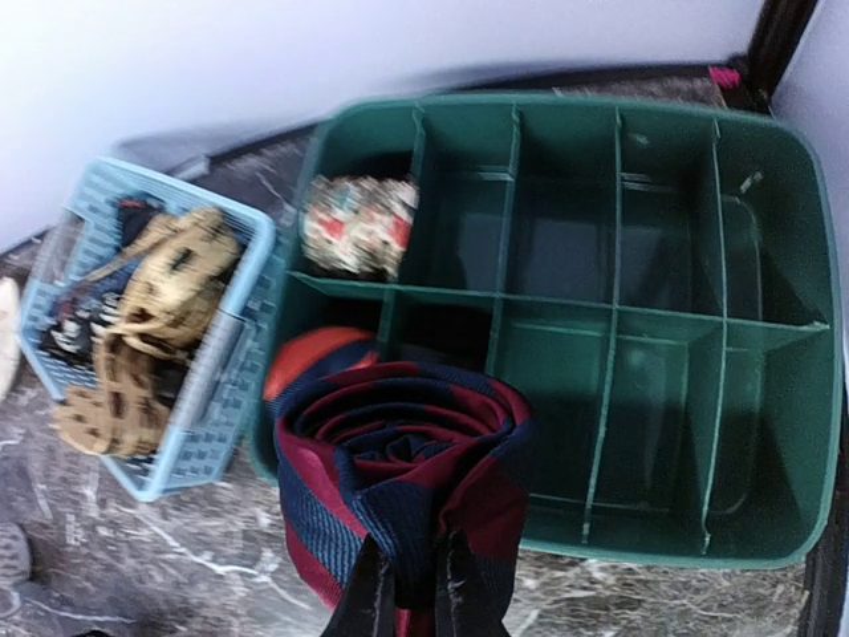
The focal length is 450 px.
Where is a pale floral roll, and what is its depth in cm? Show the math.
Location: (358, 223)
Edge pixels: (347, 274), (366, 175)
Size in the image = sqrt((366 - 347)^2 + (274 - 175)^2) = 101 px
Physical size ≈ 6.0 cm
Depth = focal length * physical size / size in the image = 450 * 6.0 / 101 = 26.7 cm
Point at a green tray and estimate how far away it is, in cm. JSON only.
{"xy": [784, 333], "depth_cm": 18.4}
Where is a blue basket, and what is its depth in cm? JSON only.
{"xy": [212, 445], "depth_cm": 30.0}
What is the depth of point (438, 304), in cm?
26.2
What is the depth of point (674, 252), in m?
0.266
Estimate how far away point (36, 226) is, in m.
0.520
